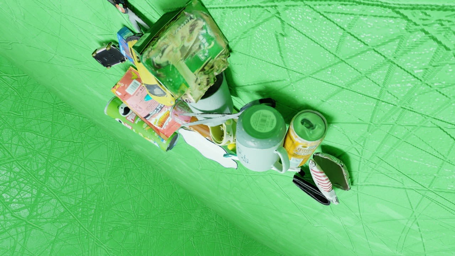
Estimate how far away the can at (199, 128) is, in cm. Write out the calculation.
Edge pixels: (171, 108), (209, 129)
Physical span: about 10.8 cm
Apparent span = sqrt((209 - 171)^2 + (129 - 108)^2) = 43 px
Focal length: about 330 px
Depth = focal length * physical span / apparent span = 330 * 10.8 / 43 = 82.9 cm
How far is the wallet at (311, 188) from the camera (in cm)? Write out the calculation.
Edge pixels: (293, 177), (330, 203)
Physical span: about 10.7 cm
Apparent span = sqrt((330 - 293)^2 + (203 - 177)^2) = 45 px
Depth = focal length * physical span / apparent span = 330 * 10.7 / 45 = 78.5 cm
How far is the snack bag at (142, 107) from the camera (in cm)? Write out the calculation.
Edge pixels: (121, 77), (175, 131)
Physical span: about 20.5 cm
Apparent span = sqrt((175 - 121)^2 + (131 - 77)^2) = 76 px
Depth = focal length * physical span / apparent span = 330 * 20.5 / 76 = 89.0 cm
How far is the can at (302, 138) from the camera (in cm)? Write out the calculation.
Edge pixels: (324, 117), (290, 165)
Physical span: about 10.3 cm
Apparent span = sqrt((324 - 290)^2 + (165 - 117)^2) = 59 px
Depth = focal length * physical span / apparent span = 330 * 10.3 / 59 = 57.6 cm
